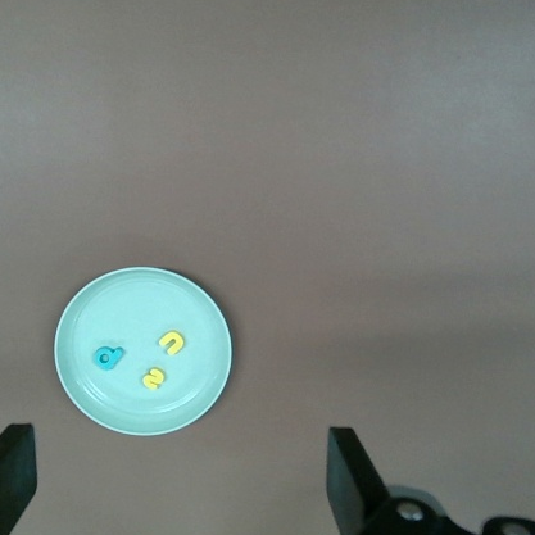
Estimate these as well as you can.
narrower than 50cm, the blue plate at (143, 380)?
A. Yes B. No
A. Yes
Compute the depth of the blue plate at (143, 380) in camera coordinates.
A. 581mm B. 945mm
A. 581mm
